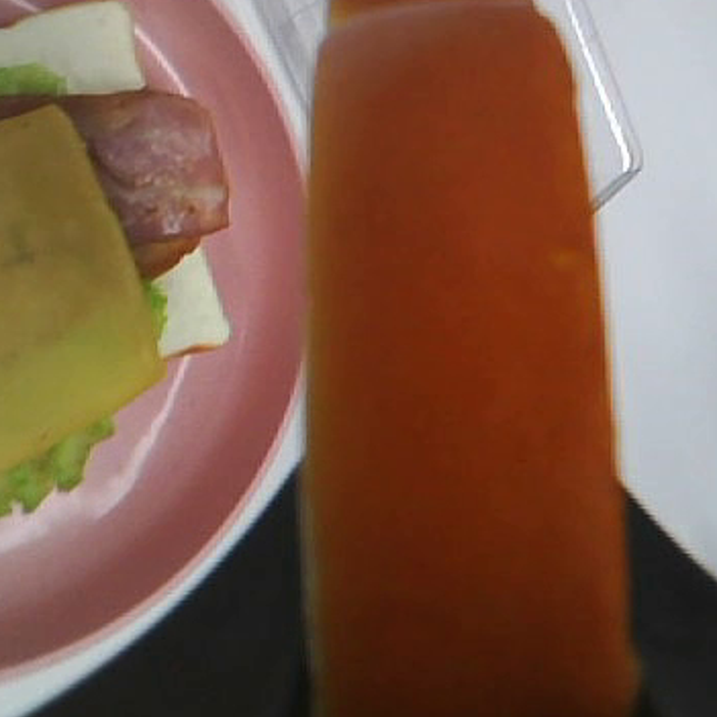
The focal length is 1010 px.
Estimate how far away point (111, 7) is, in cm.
30.4
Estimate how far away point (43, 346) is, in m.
0.253
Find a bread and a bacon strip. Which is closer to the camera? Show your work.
Bread: at (466, 544), depth ≈ 6.1 cm
Bacon strip: at (152, 146), depth ≈ 28.7 cm
Compare the depths: 6.1 < 28.7
Closer: bread
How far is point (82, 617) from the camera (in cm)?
26.2
